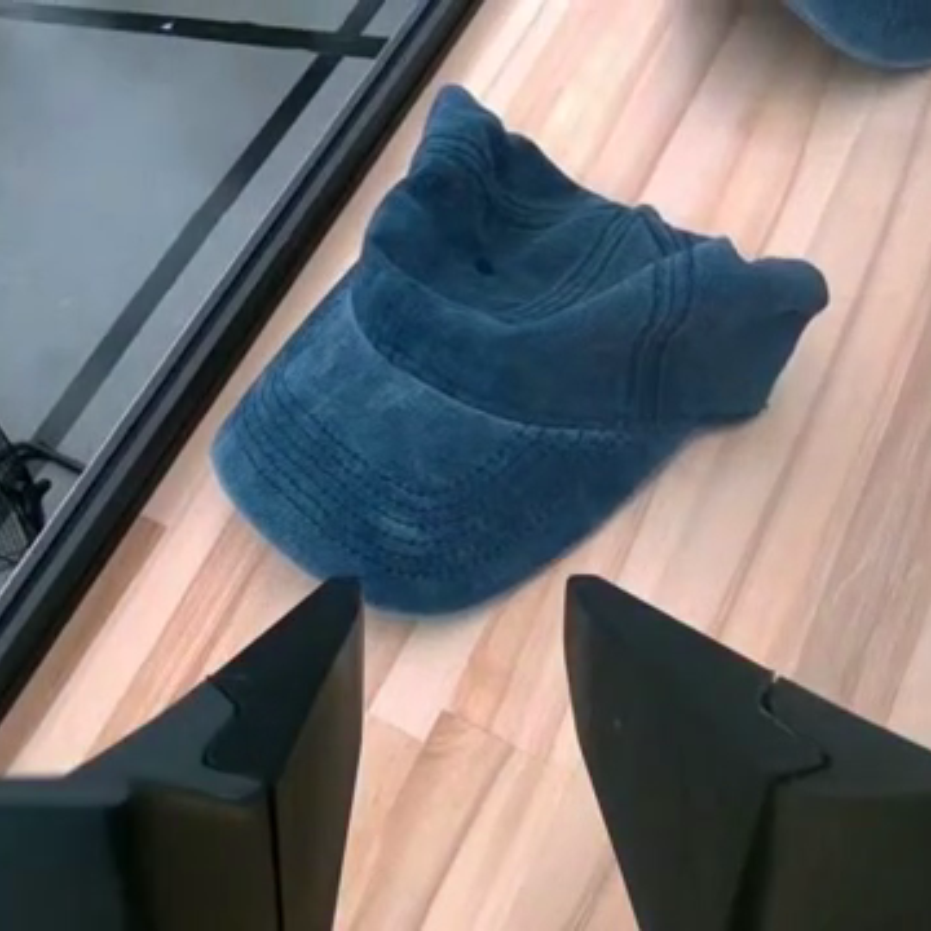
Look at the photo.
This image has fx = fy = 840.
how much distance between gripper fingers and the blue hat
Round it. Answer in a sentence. It's 18 cm.
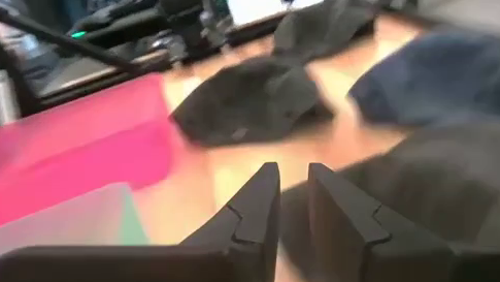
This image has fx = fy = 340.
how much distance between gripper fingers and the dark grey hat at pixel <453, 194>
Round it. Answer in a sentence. It's 15 cm.
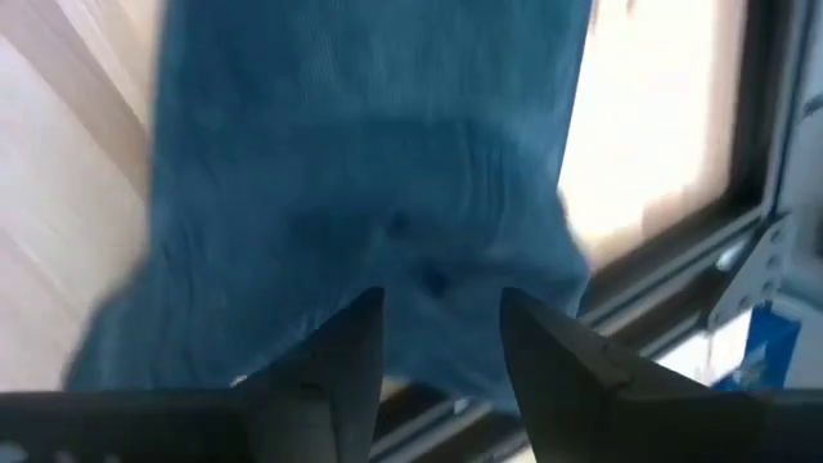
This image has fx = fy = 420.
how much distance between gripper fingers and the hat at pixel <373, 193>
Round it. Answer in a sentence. It's 6 cm.
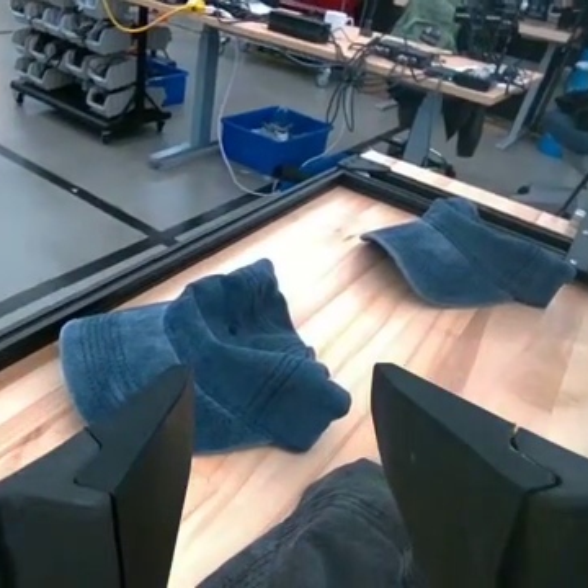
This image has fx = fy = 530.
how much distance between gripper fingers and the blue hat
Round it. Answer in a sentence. It's 26 cm.
